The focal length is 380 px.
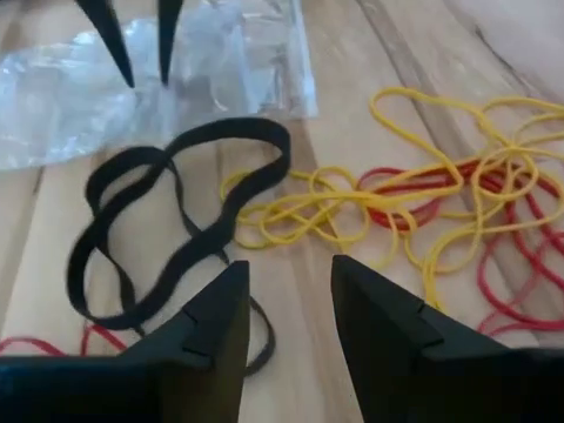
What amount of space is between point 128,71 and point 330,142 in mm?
156

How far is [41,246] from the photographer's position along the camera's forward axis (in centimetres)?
21.2

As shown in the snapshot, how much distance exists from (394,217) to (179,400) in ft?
0.570

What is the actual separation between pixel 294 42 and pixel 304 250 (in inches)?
7.28

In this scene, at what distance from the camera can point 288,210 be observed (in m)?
0.207

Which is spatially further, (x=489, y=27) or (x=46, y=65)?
(x=46, y=65)

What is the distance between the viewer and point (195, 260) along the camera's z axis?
186 mm

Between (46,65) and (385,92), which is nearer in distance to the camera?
(385,92)

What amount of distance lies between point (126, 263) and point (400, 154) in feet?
0.547

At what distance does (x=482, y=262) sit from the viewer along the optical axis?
18.5 centimetres

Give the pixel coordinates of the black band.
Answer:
(175,223)

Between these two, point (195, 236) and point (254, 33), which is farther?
point (254, 33)

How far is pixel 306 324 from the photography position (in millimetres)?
176

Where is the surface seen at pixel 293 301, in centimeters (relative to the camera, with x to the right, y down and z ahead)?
(0.5, 4.3, 18.2)

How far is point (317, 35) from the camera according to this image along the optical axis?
1.000ft

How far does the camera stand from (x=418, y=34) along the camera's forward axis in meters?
0.294

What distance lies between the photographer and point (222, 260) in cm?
19.5

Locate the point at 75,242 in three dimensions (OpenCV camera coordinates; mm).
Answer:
(-109, 16, 194)
